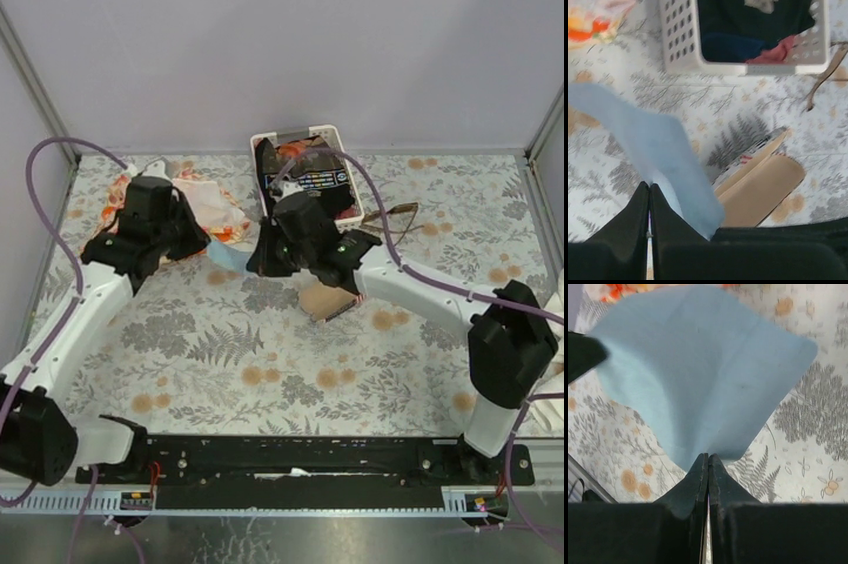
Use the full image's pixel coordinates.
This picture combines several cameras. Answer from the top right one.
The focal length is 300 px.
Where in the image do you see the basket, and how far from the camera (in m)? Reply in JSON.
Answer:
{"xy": [685, 29], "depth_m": 0.310}

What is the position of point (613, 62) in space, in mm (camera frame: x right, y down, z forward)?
(-109, -89, 331)

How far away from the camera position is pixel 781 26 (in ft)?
1.239

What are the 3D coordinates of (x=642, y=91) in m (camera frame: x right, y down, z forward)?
(-0.080, -0.058, 0.354)

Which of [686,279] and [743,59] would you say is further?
[743,59]

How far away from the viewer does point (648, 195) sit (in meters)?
0.124

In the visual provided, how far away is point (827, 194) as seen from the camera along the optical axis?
574 millimetres

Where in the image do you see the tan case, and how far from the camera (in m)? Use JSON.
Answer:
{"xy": [761, 185], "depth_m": 0.451}

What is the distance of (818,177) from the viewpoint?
0.557m

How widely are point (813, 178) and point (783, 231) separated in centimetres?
37.2

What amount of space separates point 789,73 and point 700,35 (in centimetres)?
13.5

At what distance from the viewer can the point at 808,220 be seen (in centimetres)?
54.4

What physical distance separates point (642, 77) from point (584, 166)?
127 millimetres

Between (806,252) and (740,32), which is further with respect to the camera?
(740,32)

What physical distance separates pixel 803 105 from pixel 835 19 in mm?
170

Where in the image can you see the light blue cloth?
(650, 140)

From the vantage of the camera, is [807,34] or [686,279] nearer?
[686,279]

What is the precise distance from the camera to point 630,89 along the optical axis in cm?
34.5

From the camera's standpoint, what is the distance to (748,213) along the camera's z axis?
1.360ft

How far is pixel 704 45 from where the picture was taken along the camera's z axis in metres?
0.307
